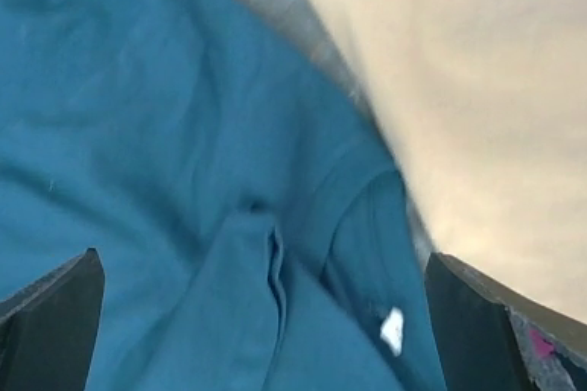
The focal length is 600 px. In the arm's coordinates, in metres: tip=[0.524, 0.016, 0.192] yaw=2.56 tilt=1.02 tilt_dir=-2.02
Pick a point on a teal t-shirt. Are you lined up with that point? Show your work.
Teal t-shirt: pixel (79, 99)
Spot straight below the gripper: (335, 270)
Gap right in the image ≈ -0.147 m
Gap up in the image ≈ 0.101 m
Image right, in the arm's axes = (cos(yaw), sin(yaw)) = (cos(2.56), sin(2.56)) = (-0.836, 0.549)
Image up, in the arm's axes = (-sin(yaw), cos(yaw)) = (-0.549, -0.836)
Move = gap right · image right + gap up · image up = -0.147 · (-0.836, 0.549) + 0.101 · (-0.549, -0.836) = (0.067, -0.165) m
New position = tip + move = (0.524, 0.016) + (0.067, -0.165) = (0.591, -0.149) m
Length of the move = √(0.067² + (-0.165)²) = 0.178 m
Lined up (within 0.02 m)? 0.178 ≥ 0.02, so no
